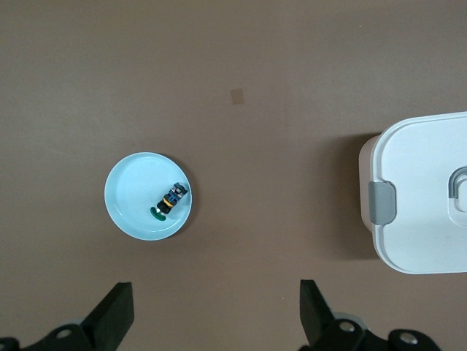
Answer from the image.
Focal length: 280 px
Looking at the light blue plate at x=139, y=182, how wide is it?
roughly 18.4 centimeters

